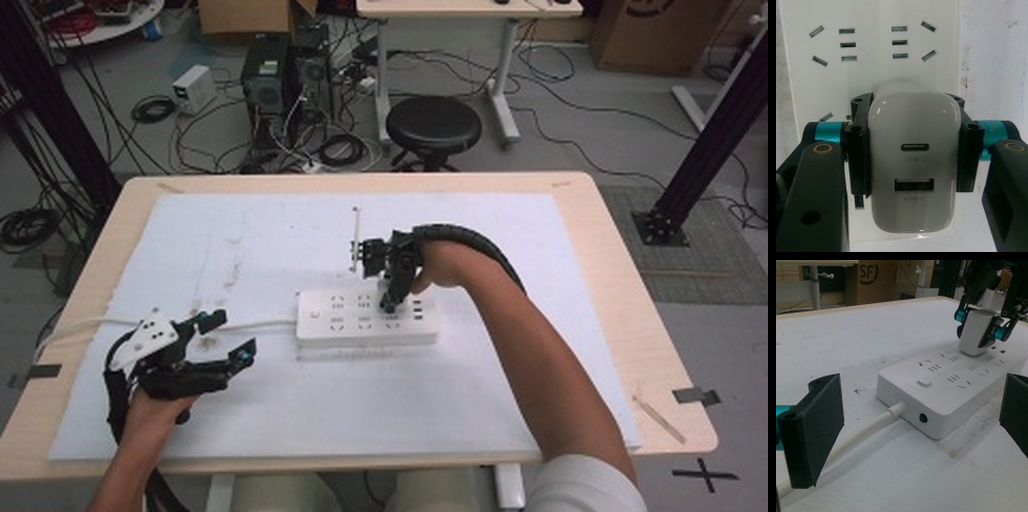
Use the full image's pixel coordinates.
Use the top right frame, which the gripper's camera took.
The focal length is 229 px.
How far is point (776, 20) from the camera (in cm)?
13.3
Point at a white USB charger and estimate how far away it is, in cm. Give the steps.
Location: (914, 158)
Opposite edges: (872, 161), (957, 161)
Apparent size = 957 − 872 = 85 px
Actual size ≈ 3.2 cm
Depth = focal length × actual size / apparent size = 229 × 3.2 / 85 = 8.6 cm
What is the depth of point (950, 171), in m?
0.088
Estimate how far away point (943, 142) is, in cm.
8.5
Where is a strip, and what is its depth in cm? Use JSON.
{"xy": [872, 48], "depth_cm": 11.2}
